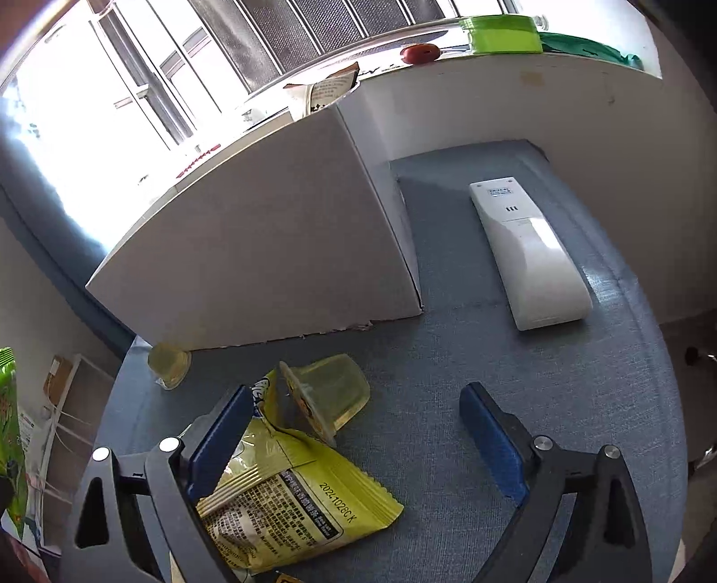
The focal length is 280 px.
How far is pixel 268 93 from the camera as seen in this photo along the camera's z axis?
0.591m

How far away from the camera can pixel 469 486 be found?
0.091 m

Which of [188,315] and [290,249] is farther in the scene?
[188,315]

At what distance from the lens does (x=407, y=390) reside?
133 mm

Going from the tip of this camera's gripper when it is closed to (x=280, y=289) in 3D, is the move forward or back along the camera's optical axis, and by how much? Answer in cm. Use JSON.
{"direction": "forward", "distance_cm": 2.0}

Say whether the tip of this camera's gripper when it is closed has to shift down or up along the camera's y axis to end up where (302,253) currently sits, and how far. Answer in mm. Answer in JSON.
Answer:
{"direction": "up", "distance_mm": 63}

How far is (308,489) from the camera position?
0.294 ft

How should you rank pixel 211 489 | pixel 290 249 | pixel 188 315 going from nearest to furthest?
pixel 211 489 < pixel 290 249 < pixel 188 315

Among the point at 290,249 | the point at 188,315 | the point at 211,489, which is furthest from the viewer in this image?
the point at 188,315

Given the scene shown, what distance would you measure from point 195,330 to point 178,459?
15.6 cm

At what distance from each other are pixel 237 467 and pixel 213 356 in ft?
0.463

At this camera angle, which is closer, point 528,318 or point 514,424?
point 514,424

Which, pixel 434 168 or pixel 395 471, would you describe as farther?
pixel 434 168

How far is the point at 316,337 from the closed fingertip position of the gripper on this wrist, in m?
0.060

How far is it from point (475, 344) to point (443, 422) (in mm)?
44

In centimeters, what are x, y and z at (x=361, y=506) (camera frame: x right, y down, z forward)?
(0.3, 7.7, 8.9)

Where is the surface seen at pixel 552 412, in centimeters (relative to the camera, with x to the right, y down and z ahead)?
(8.9, 4.6, 9.3)

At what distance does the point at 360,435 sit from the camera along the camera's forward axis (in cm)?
12.7

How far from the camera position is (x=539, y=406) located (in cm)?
9.8

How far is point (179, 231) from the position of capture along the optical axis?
118 millimetres

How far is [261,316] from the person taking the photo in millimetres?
171

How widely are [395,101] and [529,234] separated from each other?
257mm

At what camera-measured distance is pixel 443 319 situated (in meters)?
0.150

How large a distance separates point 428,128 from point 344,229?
27.6cm

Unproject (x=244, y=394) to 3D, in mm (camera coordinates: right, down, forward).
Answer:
(-45, 35, 106)

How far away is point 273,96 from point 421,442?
0.879m

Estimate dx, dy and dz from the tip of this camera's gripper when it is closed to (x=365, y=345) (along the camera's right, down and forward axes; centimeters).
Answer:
(0.6, -1.6, 3.1)
